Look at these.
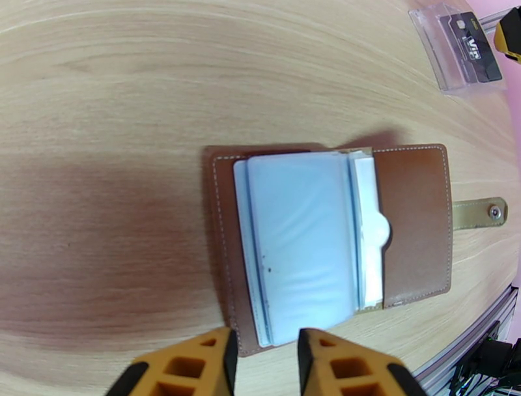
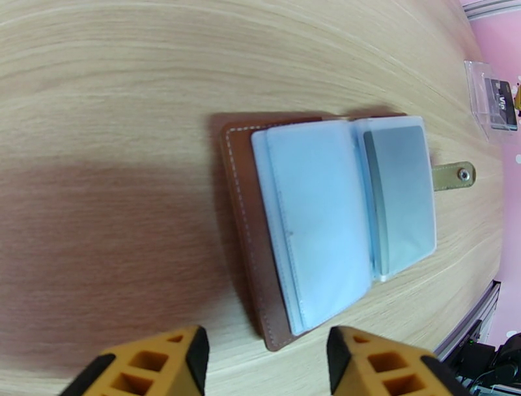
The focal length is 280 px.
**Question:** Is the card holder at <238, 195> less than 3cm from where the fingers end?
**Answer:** no

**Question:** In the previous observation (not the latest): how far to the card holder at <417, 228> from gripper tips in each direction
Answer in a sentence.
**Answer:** For the tool tip to get to the card holder at <417, 228>, move it 9.5cm to the right, 0.1cm up and 7.0cm forward.

